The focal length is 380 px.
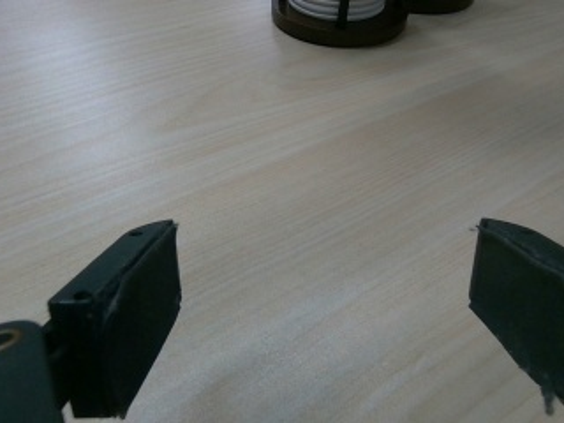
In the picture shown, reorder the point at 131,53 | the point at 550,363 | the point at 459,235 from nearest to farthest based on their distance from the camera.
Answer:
the point at 550,363 < the point at 459,235 < the point at 131,53

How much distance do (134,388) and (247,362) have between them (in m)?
0.056

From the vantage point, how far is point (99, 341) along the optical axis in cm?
6.3

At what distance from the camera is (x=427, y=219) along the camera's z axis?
167 mm

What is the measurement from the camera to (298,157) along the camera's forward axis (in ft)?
0.634

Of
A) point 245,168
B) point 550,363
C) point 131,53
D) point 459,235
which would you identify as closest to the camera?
point 550,363

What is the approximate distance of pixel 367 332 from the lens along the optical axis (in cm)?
13.2

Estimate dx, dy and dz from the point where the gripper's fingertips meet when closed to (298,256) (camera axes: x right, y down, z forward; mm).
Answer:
(-7, 10, 40)

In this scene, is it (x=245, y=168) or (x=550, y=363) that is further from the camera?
(x=245, y=168)

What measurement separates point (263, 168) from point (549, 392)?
0.143 metres

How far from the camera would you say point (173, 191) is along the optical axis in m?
0.177

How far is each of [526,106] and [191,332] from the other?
0.757 feet

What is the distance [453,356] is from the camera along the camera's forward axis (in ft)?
0.414

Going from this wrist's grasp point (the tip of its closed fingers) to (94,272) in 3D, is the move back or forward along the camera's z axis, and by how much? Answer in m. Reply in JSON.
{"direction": "back", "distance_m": 0.041}

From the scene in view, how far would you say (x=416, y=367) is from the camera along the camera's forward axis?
12.4 centimetres

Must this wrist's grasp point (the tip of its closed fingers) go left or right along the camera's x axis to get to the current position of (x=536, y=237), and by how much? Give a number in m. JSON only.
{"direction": "right", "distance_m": 0.043}

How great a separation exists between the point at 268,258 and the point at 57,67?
202 millimetres

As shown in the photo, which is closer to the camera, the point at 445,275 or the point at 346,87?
the point at 445,275

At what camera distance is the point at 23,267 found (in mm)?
148

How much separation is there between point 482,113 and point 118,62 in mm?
232

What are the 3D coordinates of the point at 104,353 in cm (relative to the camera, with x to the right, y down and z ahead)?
(-2.9, 2.4, 6.4)

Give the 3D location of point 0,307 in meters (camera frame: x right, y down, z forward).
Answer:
(-0.099, 0.034, 0.137)

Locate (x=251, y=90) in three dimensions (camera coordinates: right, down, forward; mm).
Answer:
(-19, -74, 234)

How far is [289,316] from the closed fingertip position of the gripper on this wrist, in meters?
0.039

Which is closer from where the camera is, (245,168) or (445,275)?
(445,275)

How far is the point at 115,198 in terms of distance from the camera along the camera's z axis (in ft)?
0.569

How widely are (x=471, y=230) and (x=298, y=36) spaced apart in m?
0.191
